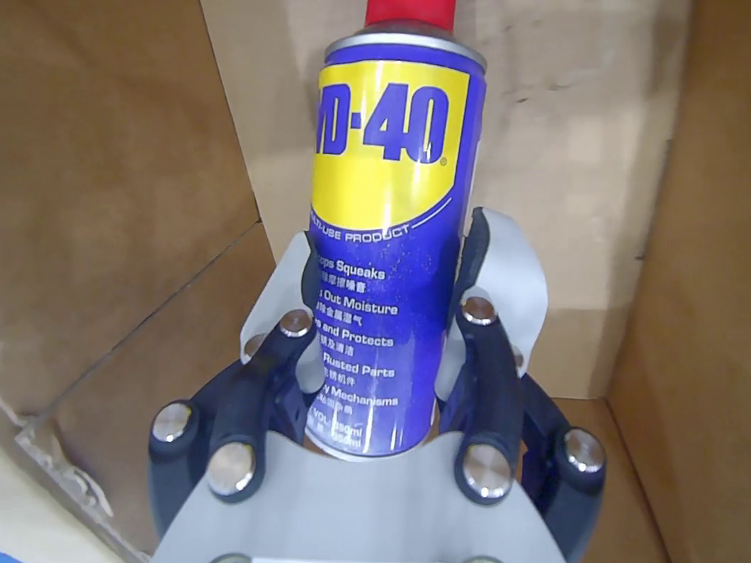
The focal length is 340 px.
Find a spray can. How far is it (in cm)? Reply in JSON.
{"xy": [400, 89], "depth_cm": 9.7}
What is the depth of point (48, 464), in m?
0.09
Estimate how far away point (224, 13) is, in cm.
16.2
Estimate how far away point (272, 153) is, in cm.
19.2
